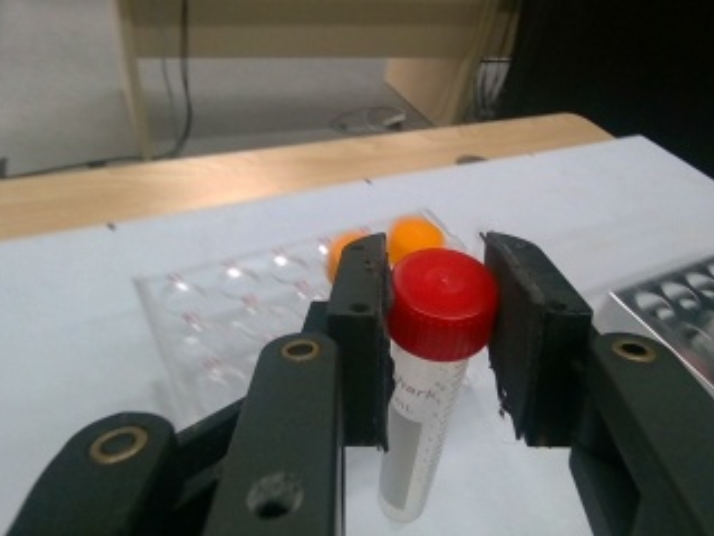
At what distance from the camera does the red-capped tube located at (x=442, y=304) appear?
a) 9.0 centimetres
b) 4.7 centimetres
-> a
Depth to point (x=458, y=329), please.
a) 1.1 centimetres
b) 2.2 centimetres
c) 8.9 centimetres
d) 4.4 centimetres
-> c
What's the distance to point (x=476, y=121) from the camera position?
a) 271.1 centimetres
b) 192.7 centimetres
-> b
